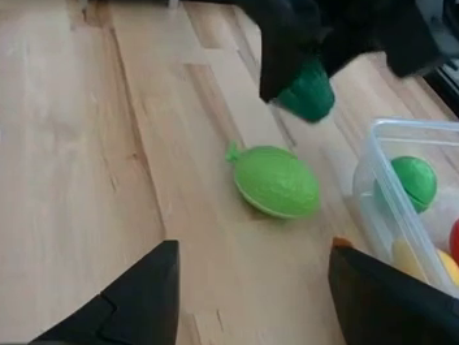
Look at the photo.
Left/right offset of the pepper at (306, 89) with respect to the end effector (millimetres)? 63 millimetres right or so.
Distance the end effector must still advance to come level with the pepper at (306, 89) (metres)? About 0.244 metres, forward only.
